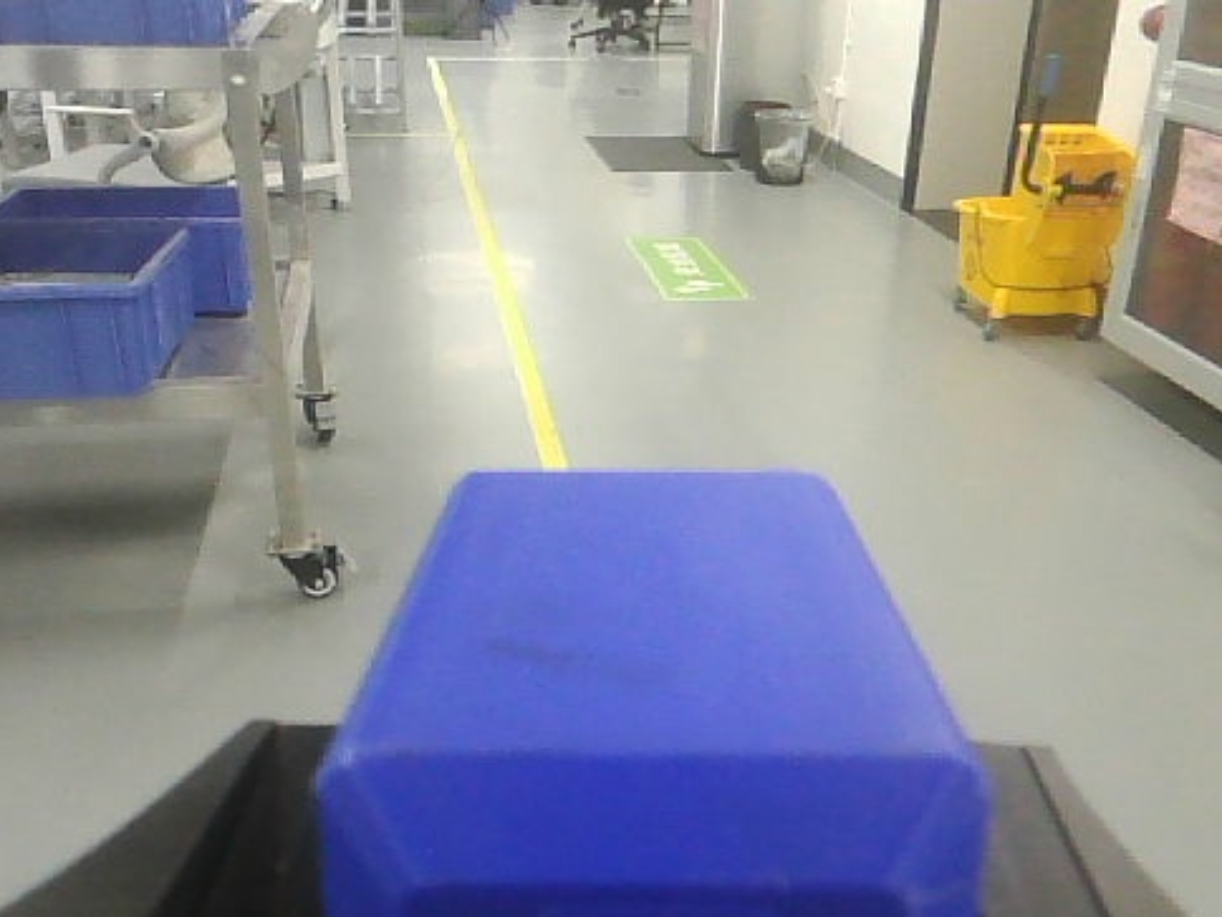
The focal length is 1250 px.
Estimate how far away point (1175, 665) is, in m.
1.949
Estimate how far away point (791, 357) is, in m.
3.212
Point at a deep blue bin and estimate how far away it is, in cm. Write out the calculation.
Position in the image: (652, 784)
Edge pixels: (324, 842), (983, 842)
Size in pixels = 983 - 324 = 659 px
Actual size ≈ 4.1 cm
Depth = focal length * actual size / size in pixels = 1250 * 4.1 / 659 = 7.8 cm
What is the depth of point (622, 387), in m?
3.007
